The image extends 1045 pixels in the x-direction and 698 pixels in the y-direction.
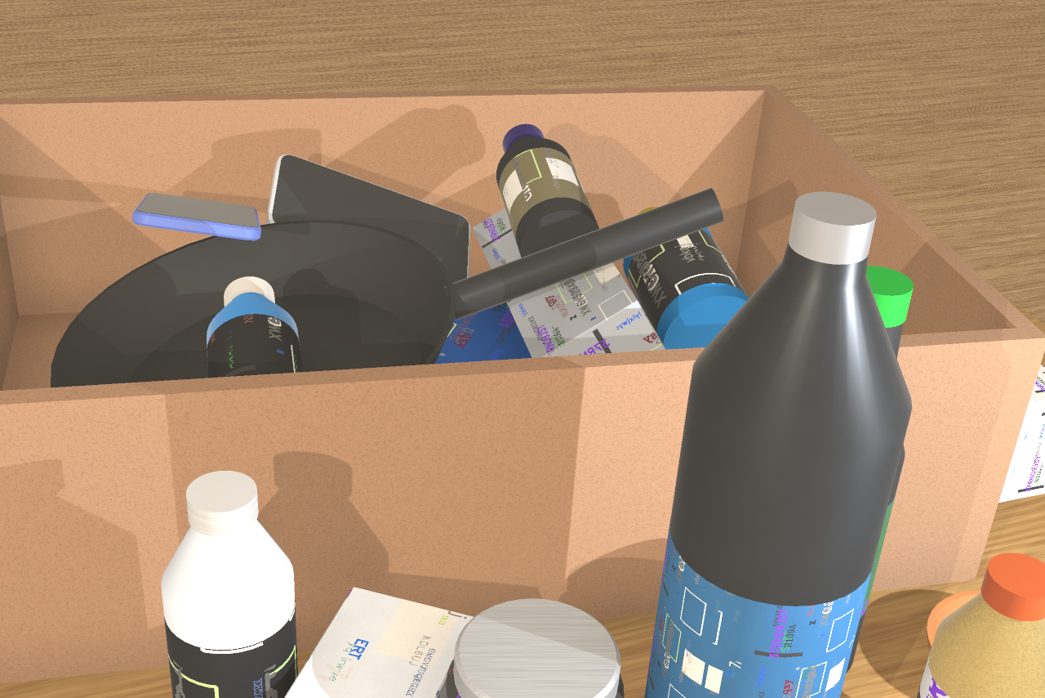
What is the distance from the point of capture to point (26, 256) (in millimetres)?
968

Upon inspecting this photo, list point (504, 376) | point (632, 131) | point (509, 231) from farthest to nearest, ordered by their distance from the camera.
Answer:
point (632, 131)
point (509, 231)
point (504, 376)

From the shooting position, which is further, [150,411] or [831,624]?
[150,411]

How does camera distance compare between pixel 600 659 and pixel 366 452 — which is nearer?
pixel 600 659

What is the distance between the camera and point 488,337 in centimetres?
88.5

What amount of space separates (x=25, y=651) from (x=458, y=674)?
0.247m

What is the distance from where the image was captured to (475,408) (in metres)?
0.650

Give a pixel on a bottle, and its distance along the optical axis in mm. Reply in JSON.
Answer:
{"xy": [783, 476], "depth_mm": 499}

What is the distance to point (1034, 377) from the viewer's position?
0.718 m

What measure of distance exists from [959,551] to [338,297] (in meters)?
0.421

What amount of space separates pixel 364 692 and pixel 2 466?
0.199 meters

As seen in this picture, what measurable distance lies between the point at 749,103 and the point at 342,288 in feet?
1.223

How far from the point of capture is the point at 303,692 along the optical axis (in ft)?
1.932

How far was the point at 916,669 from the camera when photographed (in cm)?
72.3

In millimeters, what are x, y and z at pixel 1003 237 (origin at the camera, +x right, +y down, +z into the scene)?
(1122, -260, 3052)

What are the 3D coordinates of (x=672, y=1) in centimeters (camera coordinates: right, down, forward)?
(52.8, -122.4, 461.1)

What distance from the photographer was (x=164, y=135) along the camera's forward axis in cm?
94.4

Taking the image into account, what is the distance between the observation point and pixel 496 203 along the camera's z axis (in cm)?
102.8
